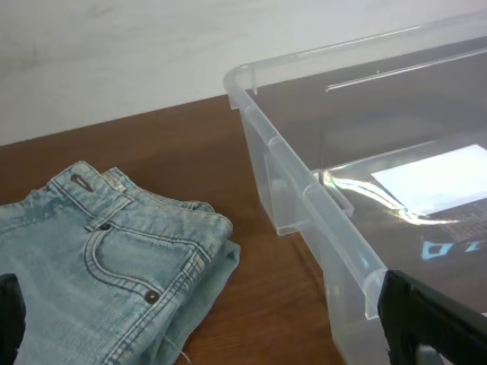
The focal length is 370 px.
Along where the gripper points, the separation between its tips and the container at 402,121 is 0.301 m.
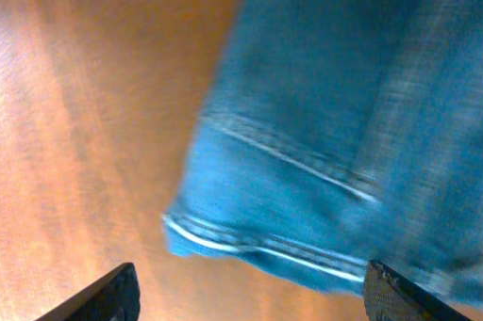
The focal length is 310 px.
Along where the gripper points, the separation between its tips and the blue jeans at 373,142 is 0.087 m.
